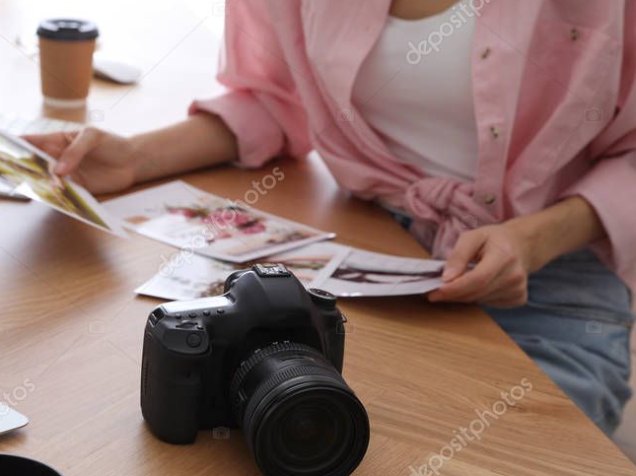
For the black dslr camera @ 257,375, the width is 15 centimetres.
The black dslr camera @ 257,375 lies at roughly 117 centimetres from the camera.
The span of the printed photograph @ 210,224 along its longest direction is 22 centimetres.
